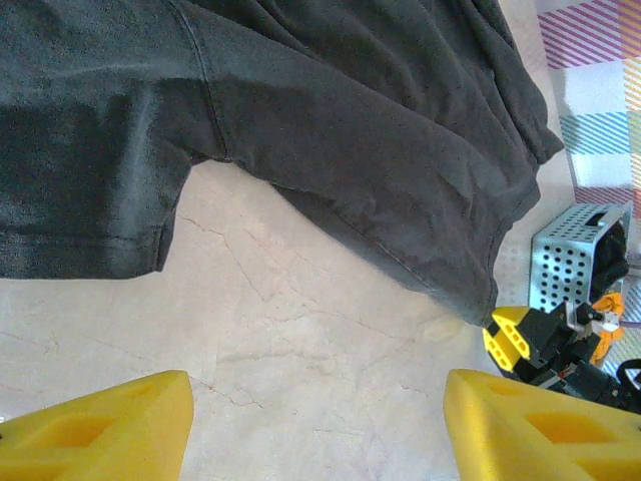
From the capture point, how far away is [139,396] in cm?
7.6

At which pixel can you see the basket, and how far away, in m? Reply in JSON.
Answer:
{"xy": [571, 256], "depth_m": 0.556}

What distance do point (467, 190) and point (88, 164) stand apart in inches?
13.14

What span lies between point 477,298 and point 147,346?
1.157 ft

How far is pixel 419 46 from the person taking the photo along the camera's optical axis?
32.3cm

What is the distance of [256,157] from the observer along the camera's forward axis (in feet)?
0.814

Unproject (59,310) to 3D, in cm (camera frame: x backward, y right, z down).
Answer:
(-19.4, -12.7, 3.4)

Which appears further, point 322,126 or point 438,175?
point 438,175

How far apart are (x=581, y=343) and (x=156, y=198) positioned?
450 mm

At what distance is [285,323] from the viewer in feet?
0.966

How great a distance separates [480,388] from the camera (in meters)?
0.078

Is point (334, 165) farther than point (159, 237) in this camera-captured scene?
Yes

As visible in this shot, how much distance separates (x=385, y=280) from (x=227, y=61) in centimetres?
23.2

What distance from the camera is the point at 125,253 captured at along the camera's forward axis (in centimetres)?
20.9

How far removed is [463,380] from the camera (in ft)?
0.271

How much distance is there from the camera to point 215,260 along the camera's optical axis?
0.247 metres

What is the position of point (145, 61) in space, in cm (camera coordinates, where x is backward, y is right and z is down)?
(-20.0, -8.7, -9.2)

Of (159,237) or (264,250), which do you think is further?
(264,250)
